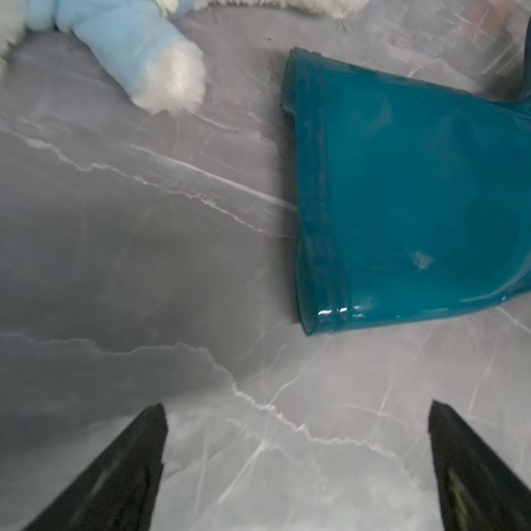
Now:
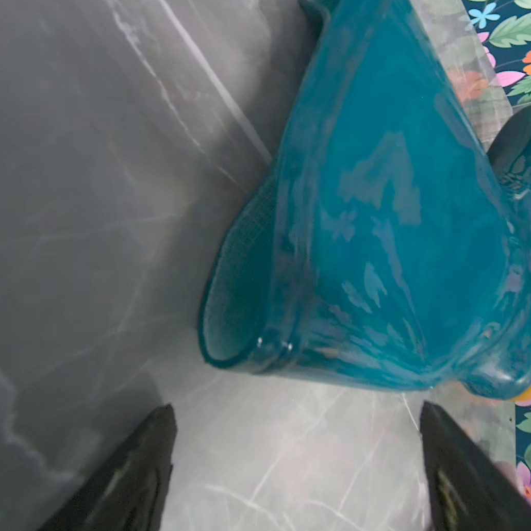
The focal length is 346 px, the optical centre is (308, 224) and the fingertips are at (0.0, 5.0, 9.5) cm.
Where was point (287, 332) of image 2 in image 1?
[335, 306]
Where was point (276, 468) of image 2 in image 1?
[392, 391]
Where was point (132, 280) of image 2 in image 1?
[258, 311]
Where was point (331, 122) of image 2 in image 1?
[322, 175]
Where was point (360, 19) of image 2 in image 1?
[312, 108]
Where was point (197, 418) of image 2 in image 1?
[322, 370]
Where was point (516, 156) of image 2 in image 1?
out of view
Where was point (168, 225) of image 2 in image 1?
[264, 277]
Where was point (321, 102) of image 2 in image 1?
[311, 168]
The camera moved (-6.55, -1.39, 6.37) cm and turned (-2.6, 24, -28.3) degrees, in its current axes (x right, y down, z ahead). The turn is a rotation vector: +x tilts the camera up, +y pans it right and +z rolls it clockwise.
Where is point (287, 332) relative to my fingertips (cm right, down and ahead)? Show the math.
Same point in image 1: (335, 306)
Lens distortion: small
Corrected for the turn = (335, 306) rotated by (2.6, -24, 28.3) degrees = (149, 262)
Parallax in x = 149 − 287 = -138 px
Pixels from centre = 149 − 308 = -159 px
Depth = (focal length × move right − pixels from centre × move ahead) / parallax = (346 × (-6.55) − (-159) × 6.37) / (-138) = (-2266.3 − (-1012.83)) / (-138) = -1253.47 / (-138) = 9.1 cm
Right of the camera ≈ -0.6 cm
Down from the camera ≈ 2.7 cm
From the fingertips = (right, down, depth) − fingertips = (-0.6, 2.7, 9.1) − (0.0, 5.0, 9.5) = (-0.6, -2.3, -0.4) cm
Between the fingers? no
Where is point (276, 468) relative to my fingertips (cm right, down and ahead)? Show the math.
Same point in image 1: (392, 391)
Lens distortion: small
Corrected for the turn = (392, 391) rotated by (2.6, -24, 28.3) degrees = (163, 362)
Parallax in x = 163 − 276 = -113 px
Pixels from centre = 163 − 308 = -145 px
Depth = (focal length × move right − pixels from centre × move ahead) / parallax = (346 × (-6.55) − (-145) × 6.37) / (-113) = (-2266.3 − (-923.65)) / (-113) = -1342.65 / (-113) = 11.9 cm
Right of the camera ≈ -1.1 cm
Down from the camera ≈ 7.9 cm
From the fingertips = (right, down, depth) − fingertips = (-1.1, 7.9, 11.9) − (0.0, 5.0, 9.5) = (-1.1, 2.9, 2.4) cm
Between the fingers? no
